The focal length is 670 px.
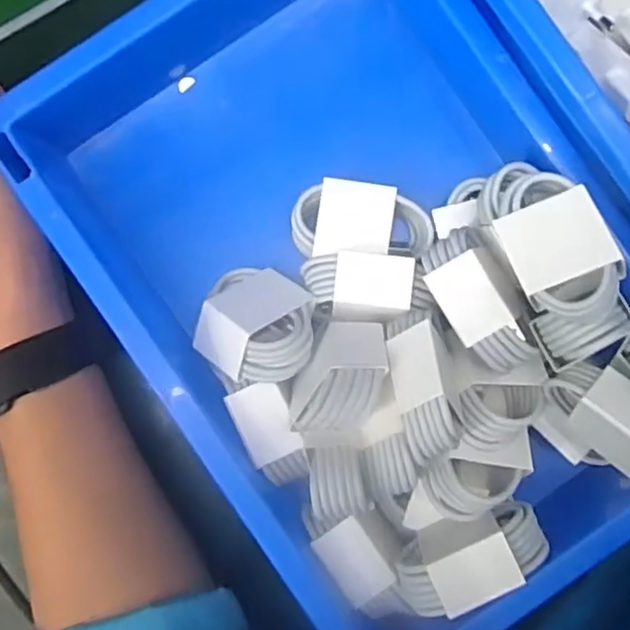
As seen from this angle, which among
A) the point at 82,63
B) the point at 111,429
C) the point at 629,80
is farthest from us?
the point at 111,429

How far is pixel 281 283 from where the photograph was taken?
32.3 cm

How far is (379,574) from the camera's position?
30.7 cm

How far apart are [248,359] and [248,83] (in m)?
0.148

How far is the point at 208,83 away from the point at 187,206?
6.4 cm

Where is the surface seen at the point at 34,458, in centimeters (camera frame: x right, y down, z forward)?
(-12.3, 6.3, 31.1)

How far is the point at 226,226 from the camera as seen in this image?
0.362m

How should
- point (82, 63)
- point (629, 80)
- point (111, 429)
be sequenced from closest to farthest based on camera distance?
point (629, 80) < point (82, 63) < point (111, 429)

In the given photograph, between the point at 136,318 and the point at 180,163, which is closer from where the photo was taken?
the point at 136,318

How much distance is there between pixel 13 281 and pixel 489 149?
0.232 meters

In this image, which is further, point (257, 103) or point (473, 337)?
point (257, 103)

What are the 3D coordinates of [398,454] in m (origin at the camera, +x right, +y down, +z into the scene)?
(0.036, 0.060, 0.291)

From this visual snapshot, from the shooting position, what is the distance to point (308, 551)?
30.6 cm

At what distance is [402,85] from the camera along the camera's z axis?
0.341 m

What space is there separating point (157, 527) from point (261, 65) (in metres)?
0.237

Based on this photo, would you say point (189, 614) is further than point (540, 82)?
Yes

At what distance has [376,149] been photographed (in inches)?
13.93

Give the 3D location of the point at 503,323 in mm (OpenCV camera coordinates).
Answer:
(80, 3, 281)

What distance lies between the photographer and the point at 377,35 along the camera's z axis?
1.103ft

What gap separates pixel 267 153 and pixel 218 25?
67 mm

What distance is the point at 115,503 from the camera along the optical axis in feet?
1.079

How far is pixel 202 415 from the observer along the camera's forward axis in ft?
0.975

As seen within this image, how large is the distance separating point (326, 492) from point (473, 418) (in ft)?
0.234
